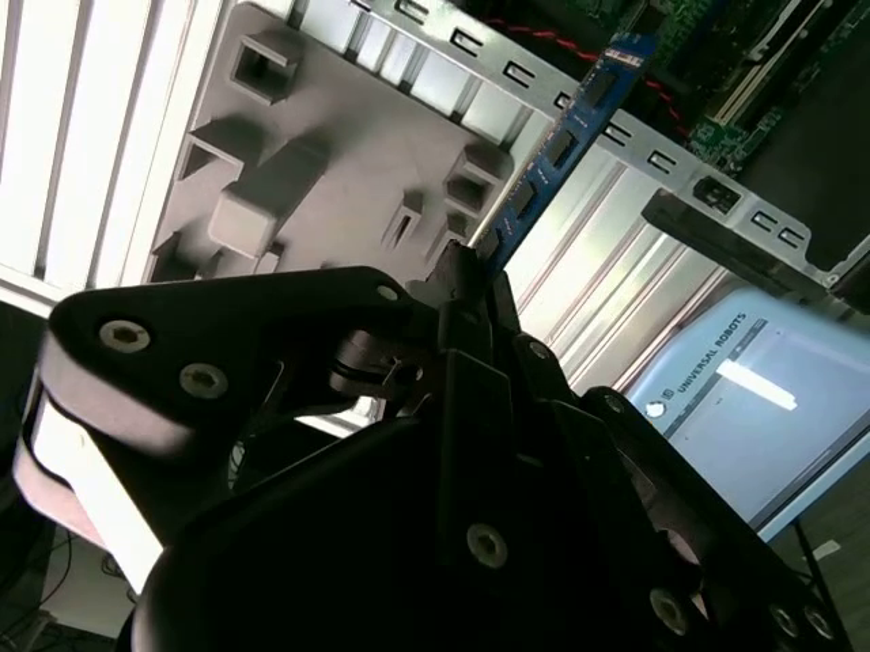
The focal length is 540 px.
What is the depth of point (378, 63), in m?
0.348
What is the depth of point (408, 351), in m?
0.110
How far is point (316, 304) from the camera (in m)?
0.099
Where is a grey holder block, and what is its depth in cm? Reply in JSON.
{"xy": [258, 203], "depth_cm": 25.4}
